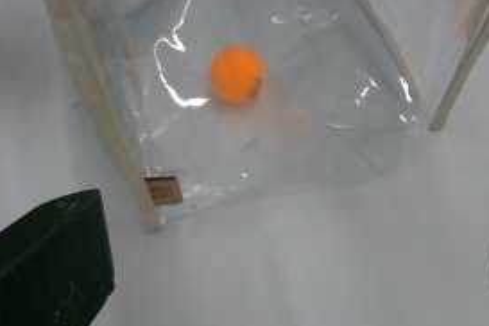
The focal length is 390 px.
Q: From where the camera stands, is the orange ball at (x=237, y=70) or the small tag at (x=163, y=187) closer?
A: small tag
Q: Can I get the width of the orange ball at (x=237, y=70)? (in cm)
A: 4.0
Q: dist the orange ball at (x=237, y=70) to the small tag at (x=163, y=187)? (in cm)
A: 11.2
